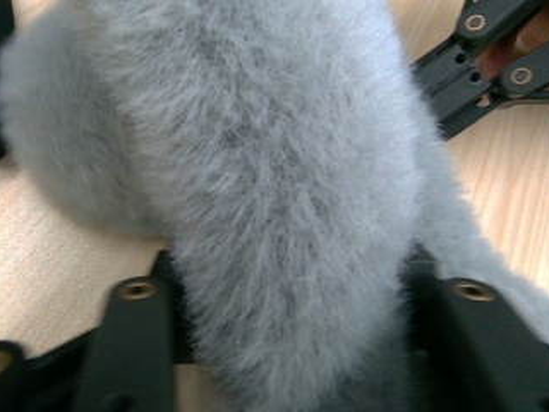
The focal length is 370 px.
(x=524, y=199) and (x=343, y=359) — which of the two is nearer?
(x=343, y=359)

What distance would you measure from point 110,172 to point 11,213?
0.131 feet

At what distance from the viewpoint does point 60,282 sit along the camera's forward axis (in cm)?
9.7

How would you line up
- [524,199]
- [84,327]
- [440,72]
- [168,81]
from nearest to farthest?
1. [168,81]
2. [84,327]
3. [440,72]
4. [524,199]

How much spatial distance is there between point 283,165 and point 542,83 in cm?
9.4

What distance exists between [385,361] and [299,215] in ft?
0.11

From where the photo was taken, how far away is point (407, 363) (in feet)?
0.25

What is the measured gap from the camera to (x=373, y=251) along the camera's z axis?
7.3 centimetres

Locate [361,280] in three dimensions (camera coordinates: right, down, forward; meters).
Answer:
(0.016, 0.014, 0.072)

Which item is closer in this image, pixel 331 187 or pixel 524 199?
pixel 331 187

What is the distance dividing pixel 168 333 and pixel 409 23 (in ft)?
0.62

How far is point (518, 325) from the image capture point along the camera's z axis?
0.07m

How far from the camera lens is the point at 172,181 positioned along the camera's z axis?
67 millimetres

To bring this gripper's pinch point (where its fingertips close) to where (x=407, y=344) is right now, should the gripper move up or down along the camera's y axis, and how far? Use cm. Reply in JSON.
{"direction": "down", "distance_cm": 2.1}

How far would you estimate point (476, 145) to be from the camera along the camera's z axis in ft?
0.57

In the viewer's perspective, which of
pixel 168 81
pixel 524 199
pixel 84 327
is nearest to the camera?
pixel 168 81

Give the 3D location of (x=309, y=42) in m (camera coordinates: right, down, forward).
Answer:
(0.006, -0.030, 0.068)

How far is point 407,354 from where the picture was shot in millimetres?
77

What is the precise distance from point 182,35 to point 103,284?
2.79 inches

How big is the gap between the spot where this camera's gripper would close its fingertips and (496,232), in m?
0.10

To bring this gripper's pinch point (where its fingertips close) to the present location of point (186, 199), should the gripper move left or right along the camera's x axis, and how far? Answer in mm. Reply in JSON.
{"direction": "left", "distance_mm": 18}

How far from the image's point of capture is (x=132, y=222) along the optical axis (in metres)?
0.09

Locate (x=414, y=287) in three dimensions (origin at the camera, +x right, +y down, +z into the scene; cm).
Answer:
(3.0, 1.7, 8.2)

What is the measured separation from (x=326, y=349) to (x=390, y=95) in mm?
50

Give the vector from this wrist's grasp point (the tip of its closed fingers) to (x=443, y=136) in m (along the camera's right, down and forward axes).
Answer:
(0.055, -0.031, 0.015)

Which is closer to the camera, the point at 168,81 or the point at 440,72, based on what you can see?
the point at 168,81

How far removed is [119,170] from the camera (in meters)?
0.08
